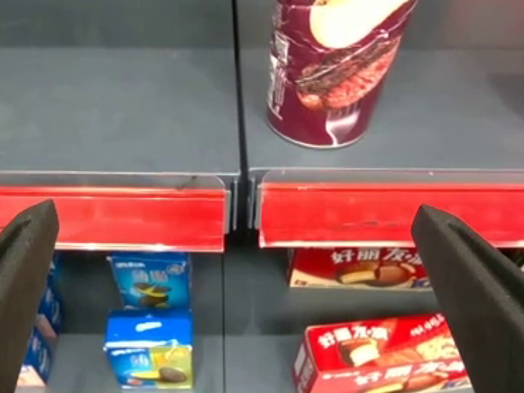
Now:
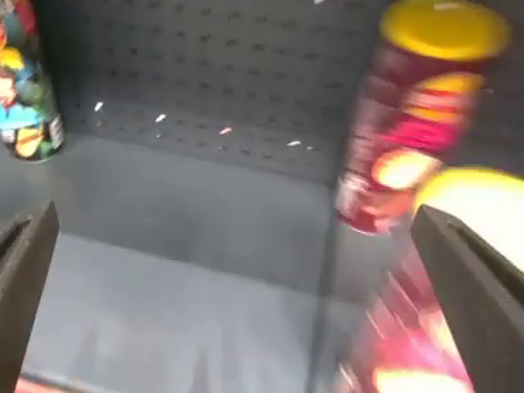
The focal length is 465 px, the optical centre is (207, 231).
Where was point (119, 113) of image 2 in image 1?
out of view
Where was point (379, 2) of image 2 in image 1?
out of view
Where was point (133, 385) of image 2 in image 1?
[30, 159]
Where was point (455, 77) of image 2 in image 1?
out of view
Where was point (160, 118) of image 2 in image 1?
out of view
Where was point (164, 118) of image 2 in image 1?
out of view
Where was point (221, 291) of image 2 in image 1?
[120, 64]
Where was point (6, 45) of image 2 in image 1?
out of view
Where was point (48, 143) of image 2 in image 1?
out of view
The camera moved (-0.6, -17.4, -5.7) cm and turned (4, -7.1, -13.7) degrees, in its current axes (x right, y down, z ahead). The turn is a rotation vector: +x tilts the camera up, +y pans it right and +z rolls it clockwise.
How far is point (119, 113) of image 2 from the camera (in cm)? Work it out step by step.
Same point in image 1: out of view, so can't triangulate
Depth: about 52.3 cm
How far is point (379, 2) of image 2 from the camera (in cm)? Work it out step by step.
Same point in image 1: out of view, so can't triangulate
Depth: about 38.9 cm
